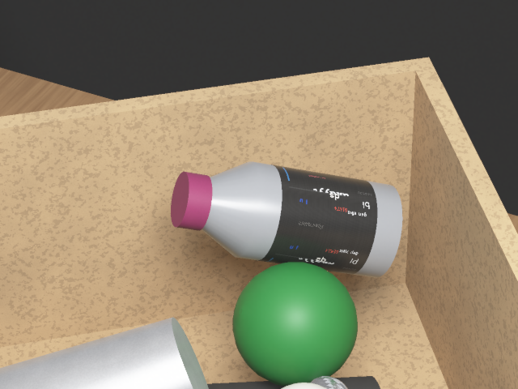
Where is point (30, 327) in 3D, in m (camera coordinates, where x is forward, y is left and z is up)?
(1.002, 0.141, -0.082)

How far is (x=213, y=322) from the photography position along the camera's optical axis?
3.346 ft

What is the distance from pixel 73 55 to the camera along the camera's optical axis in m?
2.470

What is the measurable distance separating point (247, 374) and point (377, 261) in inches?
5.79

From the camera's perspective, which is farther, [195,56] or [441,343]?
[195,56]

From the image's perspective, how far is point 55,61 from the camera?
2.460 m

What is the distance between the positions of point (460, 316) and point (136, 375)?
0.884 ft

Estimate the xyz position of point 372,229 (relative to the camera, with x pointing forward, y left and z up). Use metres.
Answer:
(0.871, -0.061, -0.019)

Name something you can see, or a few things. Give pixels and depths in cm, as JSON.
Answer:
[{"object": "ball", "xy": [295, 323], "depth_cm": 83.3}]

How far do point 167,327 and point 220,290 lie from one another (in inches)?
11.64

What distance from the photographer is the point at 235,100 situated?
925mm

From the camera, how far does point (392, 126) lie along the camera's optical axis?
0.960 metres

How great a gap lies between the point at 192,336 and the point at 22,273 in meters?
0.115

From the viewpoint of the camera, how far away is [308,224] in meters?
0.858

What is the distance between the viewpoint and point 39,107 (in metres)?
1.204

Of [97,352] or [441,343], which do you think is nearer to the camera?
[97,352]

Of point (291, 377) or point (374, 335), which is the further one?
point (374, 335)

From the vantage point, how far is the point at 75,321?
3.303 ft
